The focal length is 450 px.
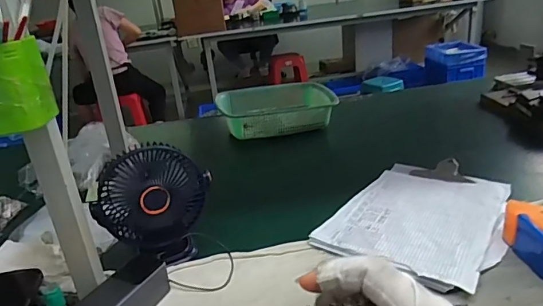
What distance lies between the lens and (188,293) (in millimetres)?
614

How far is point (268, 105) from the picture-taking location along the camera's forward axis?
1329 millimetres

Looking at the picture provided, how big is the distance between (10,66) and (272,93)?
37.62 inches

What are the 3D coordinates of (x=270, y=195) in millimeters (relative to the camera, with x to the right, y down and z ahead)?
(-4, 117, 1250)

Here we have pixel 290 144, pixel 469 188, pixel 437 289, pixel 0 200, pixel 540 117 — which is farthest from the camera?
pixel 290 144

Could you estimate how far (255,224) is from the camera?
49.52 inches

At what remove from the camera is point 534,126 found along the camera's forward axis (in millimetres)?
1078

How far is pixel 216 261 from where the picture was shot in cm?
67.5

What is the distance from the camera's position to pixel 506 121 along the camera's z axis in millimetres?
1159

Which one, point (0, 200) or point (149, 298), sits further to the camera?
point (0, 200)

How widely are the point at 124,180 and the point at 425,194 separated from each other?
1.653ft

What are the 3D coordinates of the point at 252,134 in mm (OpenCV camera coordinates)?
(-47, -47, 1141)

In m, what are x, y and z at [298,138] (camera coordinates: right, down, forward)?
(0.074, -0.038, 1.225)

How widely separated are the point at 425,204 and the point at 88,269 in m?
0.525

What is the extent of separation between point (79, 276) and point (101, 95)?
1.223ft

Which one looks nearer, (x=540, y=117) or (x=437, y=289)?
(x=437, y=289)

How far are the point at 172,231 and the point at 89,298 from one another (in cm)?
15.6

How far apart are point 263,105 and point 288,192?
0.274 m

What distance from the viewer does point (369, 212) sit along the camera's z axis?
733mm

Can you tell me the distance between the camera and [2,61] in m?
0.401

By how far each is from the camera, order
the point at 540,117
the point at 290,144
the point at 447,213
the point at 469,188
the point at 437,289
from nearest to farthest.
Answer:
the point at 437,289 < the point at 447,213 < the point at 469,188 < the point at 540,117 < the point at 290,144

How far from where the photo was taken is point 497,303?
1.783 feet
